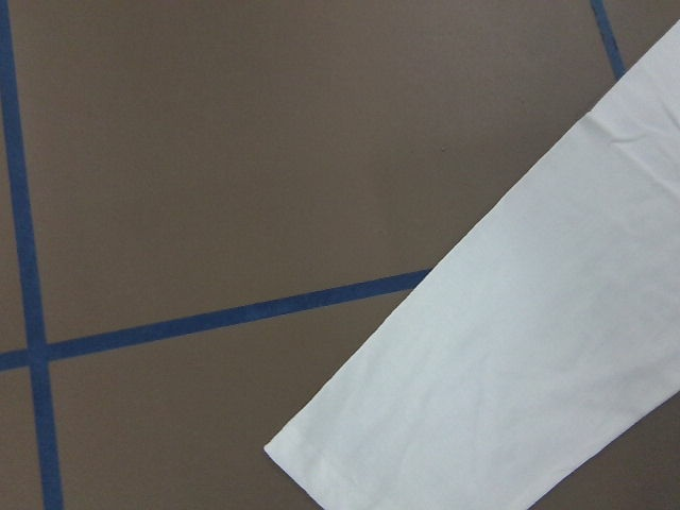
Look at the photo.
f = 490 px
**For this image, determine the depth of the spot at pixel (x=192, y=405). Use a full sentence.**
The camera's distance to the spot at pixel (x=192, y=405) comes out to 11.0 inches.

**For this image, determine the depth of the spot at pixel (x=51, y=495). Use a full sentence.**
The camera's distance to the spot at pixel (x=51, y=495) comes out to 10.4 inches.

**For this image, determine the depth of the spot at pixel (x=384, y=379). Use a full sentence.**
The camera's distance to the spot at pixel (x=384, y=379) comes out to 11.6 inches.

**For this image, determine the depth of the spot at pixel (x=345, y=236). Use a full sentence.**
The camera's distance to the spot at pixel (x=345, y=236) comes out to 12.0 inches.

